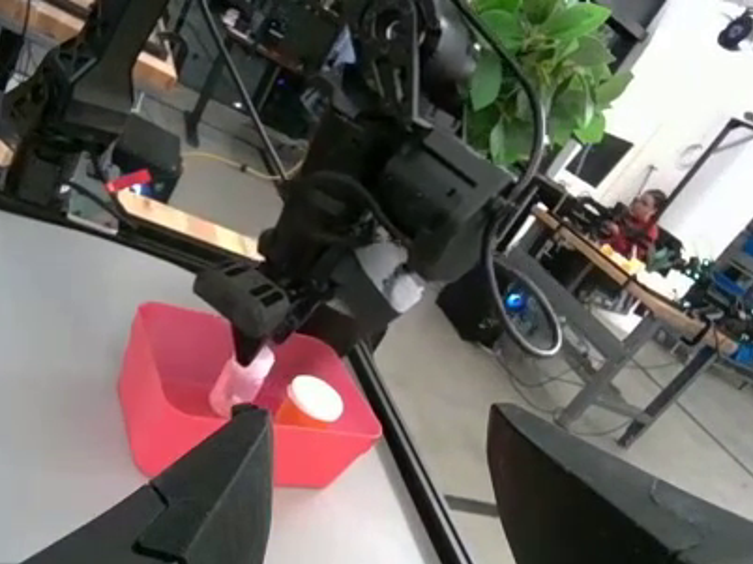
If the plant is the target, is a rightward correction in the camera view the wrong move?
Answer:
no
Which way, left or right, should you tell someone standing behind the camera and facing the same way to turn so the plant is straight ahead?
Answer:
right
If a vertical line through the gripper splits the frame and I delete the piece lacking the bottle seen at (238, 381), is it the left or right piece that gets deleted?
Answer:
right
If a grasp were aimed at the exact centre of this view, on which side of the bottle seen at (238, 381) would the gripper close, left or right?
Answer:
right
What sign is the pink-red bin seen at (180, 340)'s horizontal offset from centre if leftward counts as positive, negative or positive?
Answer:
positive
